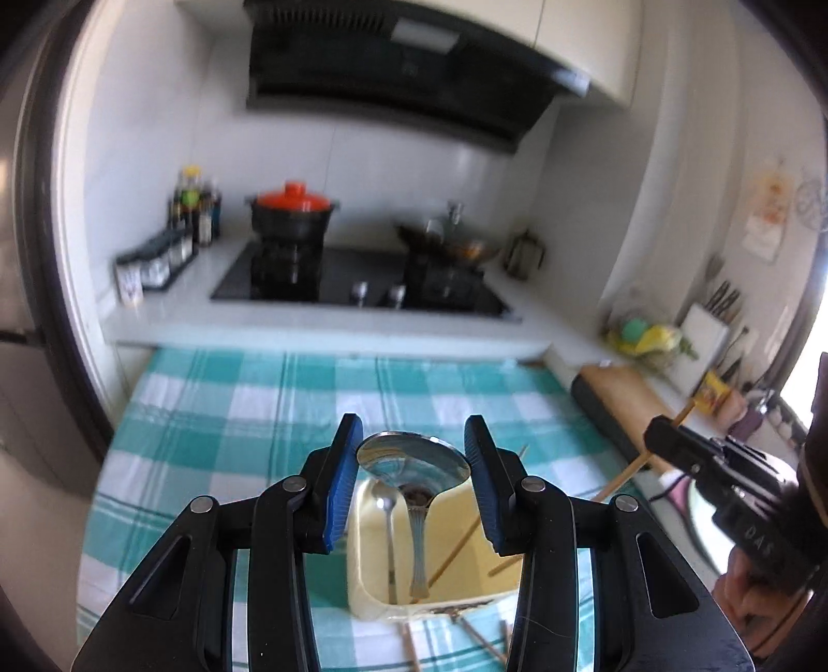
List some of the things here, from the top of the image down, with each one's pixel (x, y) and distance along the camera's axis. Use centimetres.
1. red-lidded black pot: [294, 215]; 65.7 cm
2. spice jar: [180, 250]; 63.8 cm
3. glass kettle: [526, 253]; 109.7 cm
4. spice jar: [155, 265]; 51.9 cm
5. black gas stove: [269, 272]; 70.7 cm
6. wooden cutting board: [623, 392]; 58.3 cm

